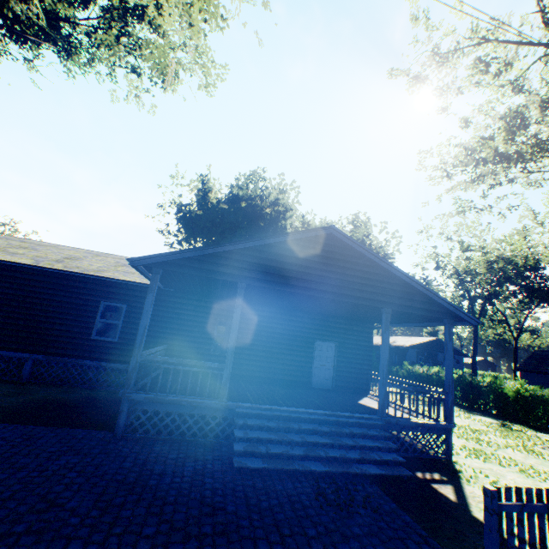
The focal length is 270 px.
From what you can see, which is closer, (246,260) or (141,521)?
(141,521)

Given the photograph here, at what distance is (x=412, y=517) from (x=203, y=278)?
24.3ft

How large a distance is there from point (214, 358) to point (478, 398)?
1983cm

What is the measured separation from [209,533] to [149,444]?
3.47m

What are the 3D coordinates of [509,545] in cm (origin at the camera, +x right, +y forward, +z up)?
(335, 392, -386)

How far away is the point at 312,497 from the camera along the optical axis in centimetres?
547

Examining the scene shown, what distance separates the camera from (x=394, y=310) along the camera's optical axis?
9617mm

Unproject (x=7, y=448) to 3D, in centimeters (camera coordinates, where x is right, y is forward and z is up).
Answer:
(-558, 573, -363)

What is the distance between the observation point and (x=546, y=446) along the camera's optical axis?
12258 mm

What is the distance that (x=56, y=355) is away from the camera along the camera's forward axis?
11.2m

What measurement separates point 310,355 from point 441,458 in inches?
245

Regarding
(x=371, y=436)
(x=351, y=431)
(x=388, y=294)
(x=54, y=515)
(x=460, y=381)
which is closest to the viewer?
(x=54, y=515)

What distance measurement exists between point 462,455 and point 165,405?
9918 millimetres

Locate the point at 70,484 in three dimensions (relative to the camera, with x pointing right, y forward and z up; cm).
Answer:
(-359, 483, -369)

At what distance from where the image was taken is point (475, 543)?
477cm

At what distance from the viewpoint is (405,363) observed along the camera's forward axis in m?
28.3

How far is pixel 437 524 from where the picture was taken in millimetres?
5176

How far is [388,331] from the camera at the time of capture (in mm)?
9180

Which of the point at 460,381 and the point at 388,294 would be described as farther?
the point at 460,381

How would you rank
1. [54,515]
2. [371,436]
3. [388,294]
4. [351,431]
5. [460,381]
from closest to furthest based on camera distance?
[54,515], [351,431], [388,294], [371,436], [460,381]

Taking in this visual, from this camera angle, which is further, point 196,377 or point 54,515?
point 196,377

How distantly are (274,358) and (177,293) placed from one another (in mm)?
5526

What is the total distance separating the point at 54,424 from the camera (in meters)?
7.28
